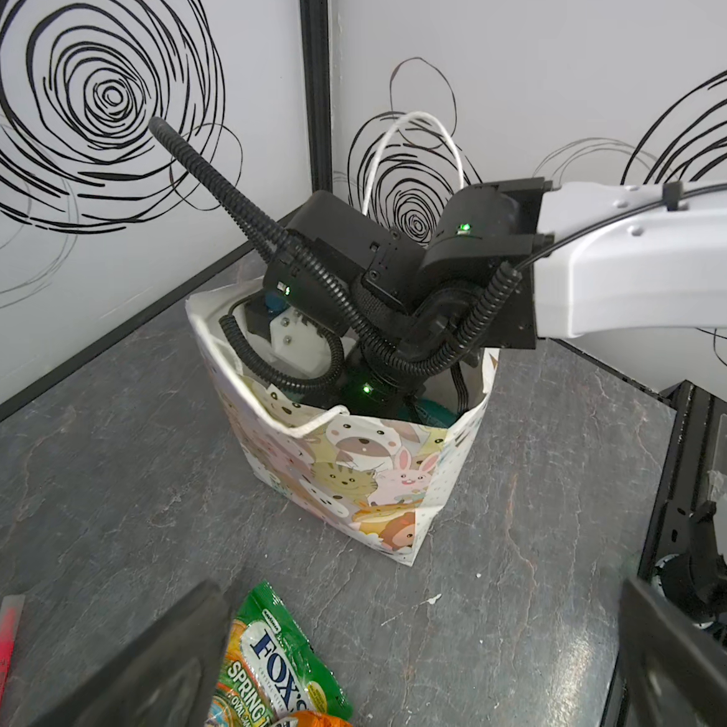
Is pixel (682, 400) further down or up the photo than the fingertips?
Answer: Pixel (682, 400) is further up in the photo.
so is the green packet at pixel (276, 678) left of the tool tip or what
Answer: Yes
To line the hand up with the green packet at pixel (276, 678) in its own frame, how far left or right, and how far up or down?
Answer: Move the gripper 12.5cm left and 29.7cm down.
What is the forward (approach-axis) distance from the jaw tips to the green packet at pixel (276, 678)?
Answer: About 13.7cm, forward only.
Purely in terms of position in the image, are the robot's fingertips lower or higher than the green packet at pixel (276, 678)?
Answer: In the image, the robot's fingertips appear higher than the green packet at pixel (276, 678).
